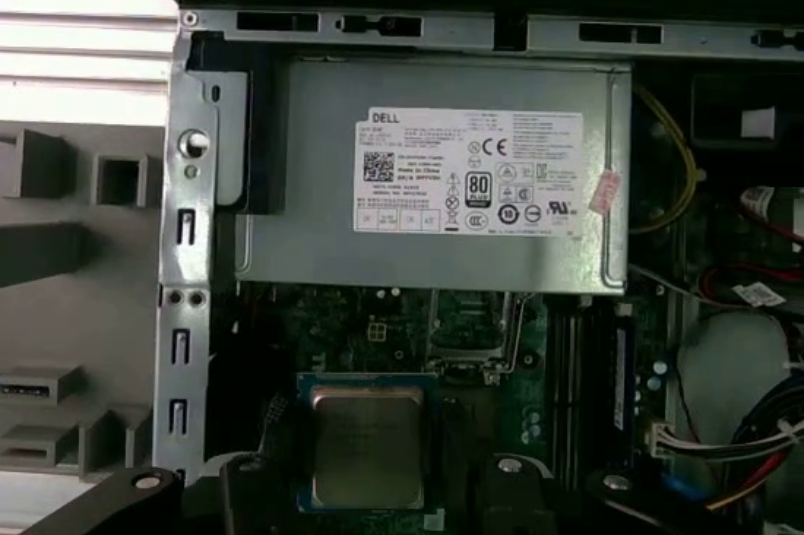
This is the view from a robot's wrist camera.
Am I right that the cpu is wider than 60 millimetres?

no

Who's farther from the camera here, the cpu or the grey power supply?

the grey power supply

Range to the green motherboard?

327 millimetres

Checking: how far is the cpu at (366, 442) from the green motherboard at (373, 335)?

179 millimetres

